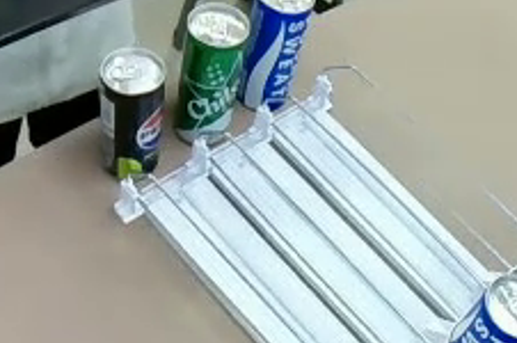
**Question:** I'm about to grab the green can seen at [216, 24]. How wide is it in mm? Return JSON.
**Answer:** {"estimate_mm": 50}

